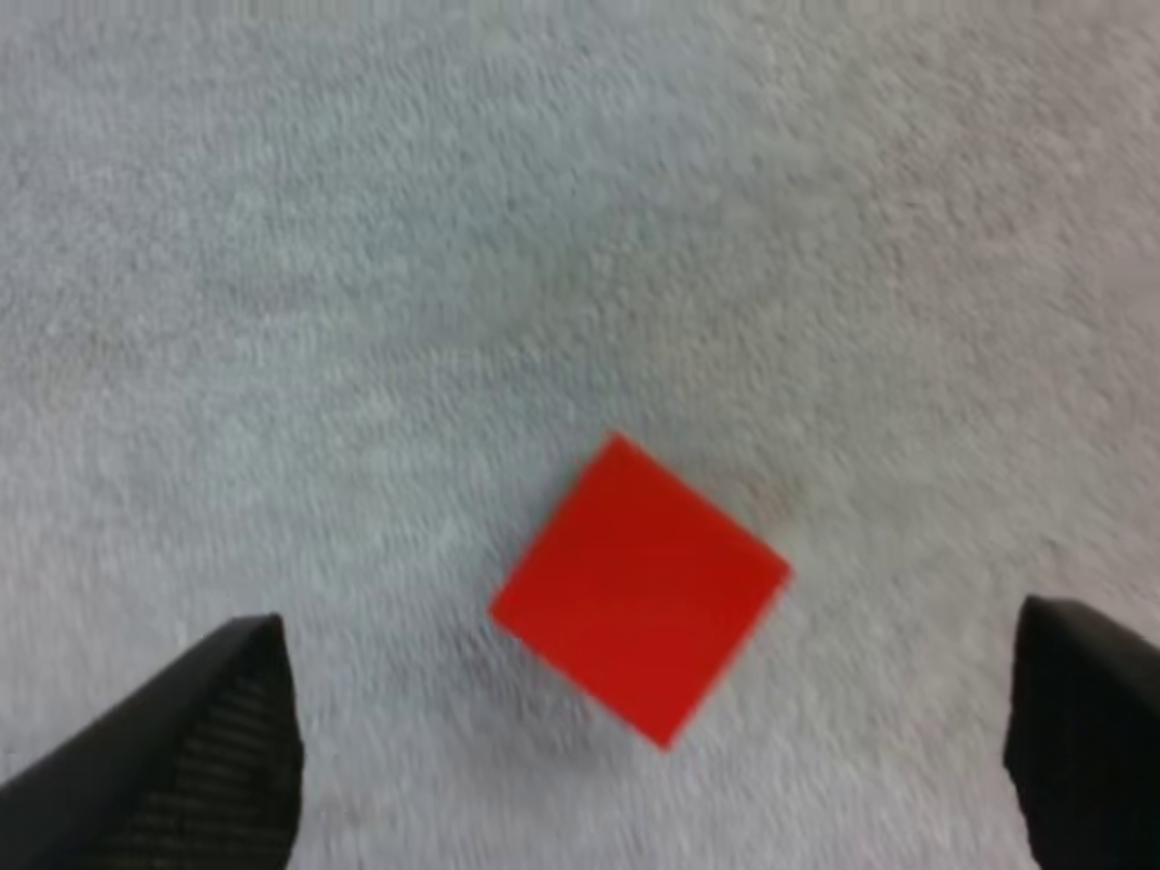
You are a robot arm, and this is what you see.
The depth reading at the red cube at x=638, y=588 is 19 cm.
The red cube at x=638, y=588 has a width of 4 cm.
